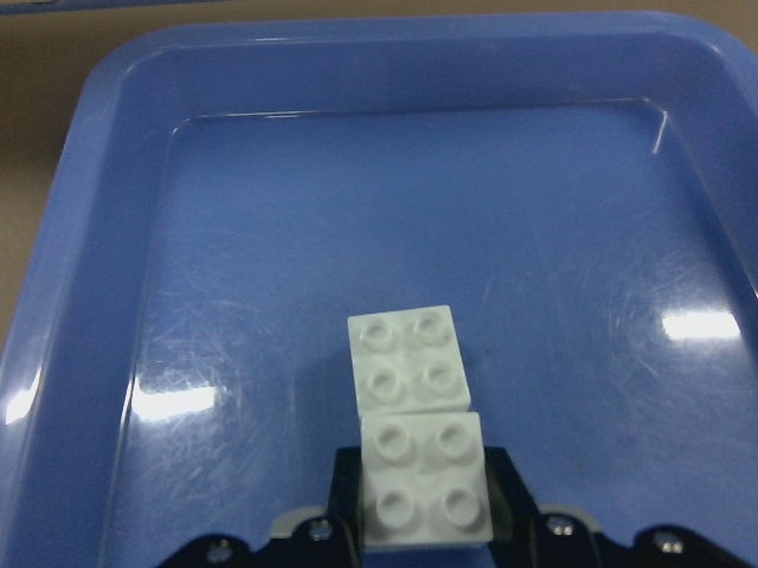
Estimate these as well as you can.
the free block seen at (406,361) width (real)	31 millimeters
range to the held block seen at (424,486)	140 millimeters
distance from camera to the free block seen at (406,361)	159 millimeters
